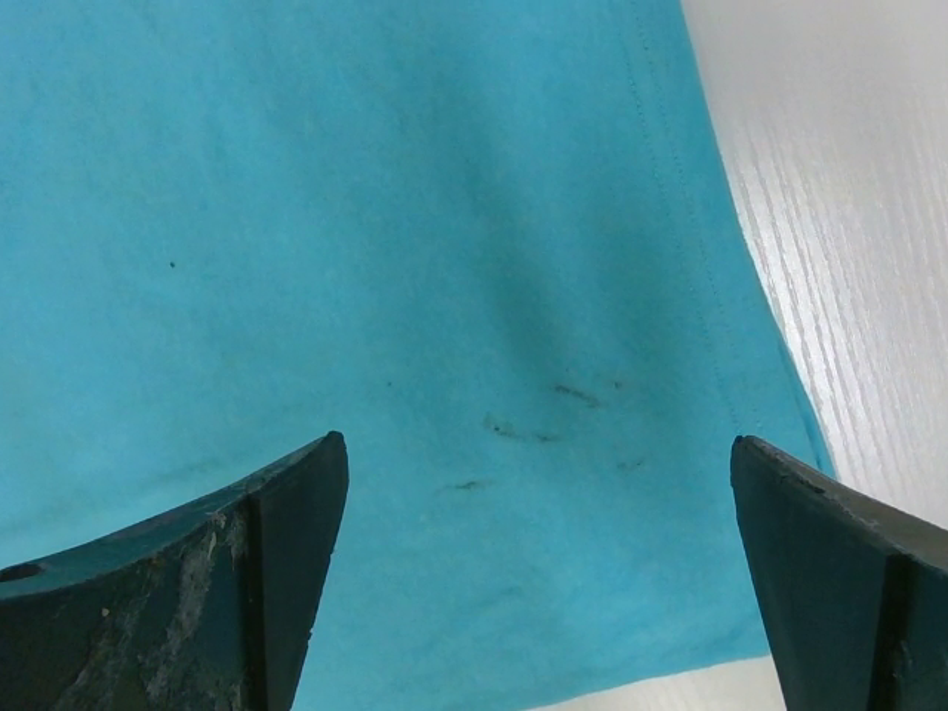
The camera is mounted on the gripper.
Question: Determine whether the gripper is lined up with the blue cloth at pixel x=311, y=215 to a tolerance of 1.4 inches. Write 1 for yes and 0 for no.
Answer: 0

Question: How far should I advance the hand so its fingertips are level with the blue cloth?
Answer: around 3.2 inches

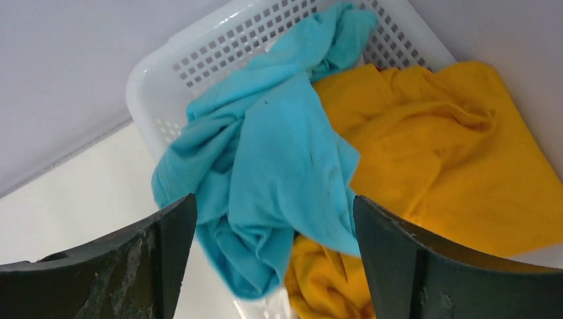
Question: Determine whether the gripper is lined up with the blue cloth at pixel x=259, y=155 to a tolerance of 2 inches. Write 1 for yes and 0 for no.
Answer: 1

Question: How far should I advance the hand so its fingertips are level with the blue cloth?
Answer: around 2.3 inches

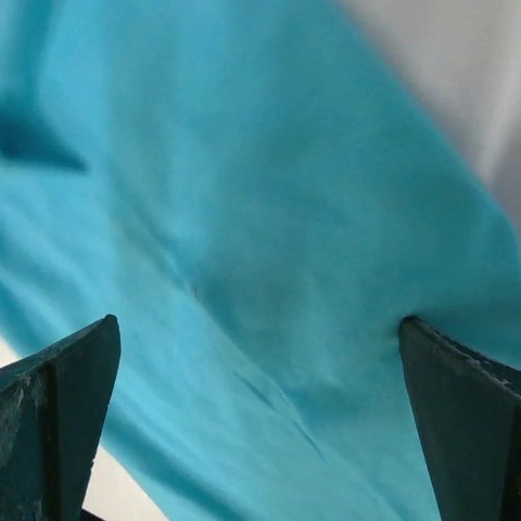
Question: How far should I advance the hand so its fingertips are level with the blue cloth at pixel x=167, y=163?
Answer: around 1.9 inches

